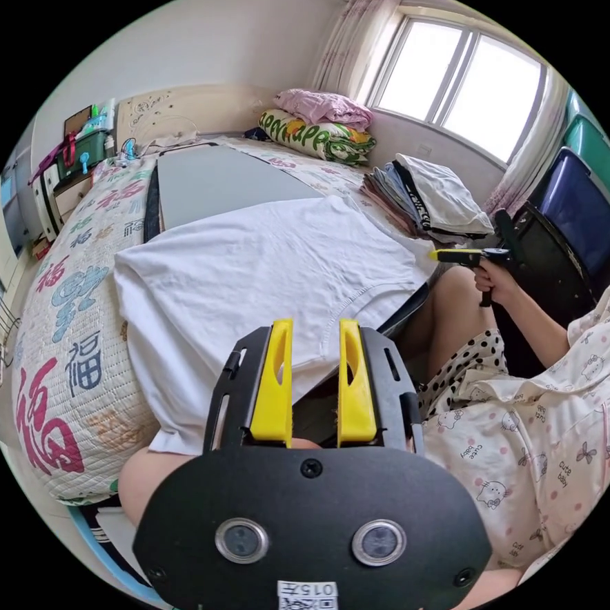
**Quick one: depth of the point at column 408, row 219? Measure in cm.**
95.6 cm

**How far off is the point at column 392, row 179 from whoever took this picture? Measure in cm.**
104.3 cm

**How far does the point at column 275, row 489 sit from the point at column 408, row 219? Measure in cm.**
122.4 cm

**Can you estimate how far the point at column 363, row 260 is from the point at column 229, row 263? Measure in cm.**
39.9 cm

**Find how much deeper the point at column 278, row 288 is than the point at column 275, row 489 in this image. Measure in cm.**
40.5 cm

